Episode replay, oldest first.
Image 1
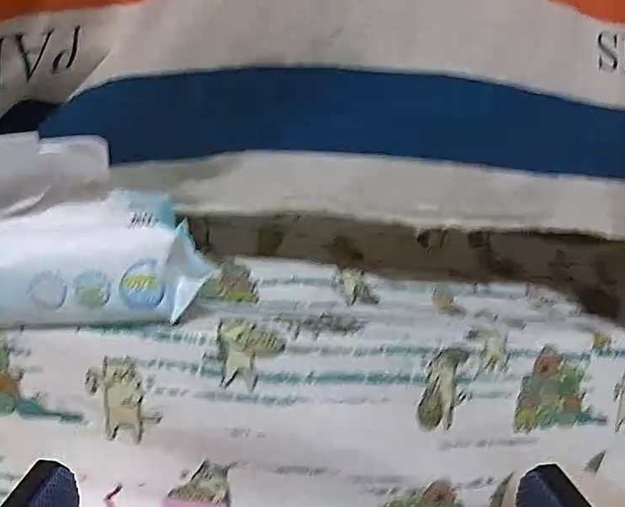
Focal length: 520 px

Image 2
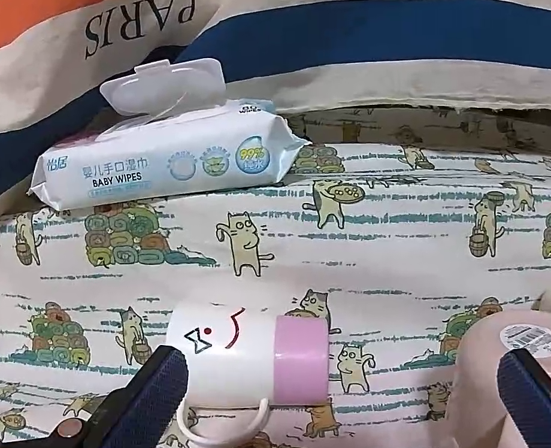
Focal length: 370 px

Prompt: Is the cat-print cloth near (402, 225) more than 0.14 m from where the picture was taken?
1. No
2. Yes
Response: 2

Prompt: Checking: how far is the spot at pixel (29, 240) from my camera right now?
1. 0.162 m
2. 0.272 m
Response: 2

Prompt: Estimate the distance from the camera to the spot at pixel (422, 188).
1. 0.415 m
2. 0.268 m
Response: 2

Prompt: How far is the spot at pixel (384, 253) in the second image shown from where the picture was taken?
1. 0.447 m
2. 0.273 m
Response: 2

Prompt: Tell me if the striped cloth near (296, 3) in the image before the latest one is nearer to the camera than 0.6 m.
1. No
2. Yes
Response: 2

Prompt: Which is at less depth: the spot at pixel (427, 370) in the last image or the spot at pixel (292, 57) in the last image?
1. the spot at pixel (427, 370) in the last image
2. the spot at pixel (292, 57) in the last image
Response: 1

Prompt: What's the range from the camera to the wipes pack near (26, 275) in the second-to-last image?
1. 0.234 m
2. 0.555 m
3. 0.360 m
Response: 1

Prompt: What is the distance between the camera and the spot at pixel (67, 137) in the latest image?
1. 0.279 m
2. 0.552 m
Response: 1

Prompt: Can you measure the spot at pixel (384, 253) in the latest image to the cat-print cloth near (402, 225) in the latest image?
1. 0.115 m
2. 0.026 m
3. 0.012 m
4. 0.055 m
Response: 2

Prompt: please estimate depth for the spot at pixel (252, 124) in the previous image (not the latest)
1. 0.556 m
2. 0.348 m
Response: 2

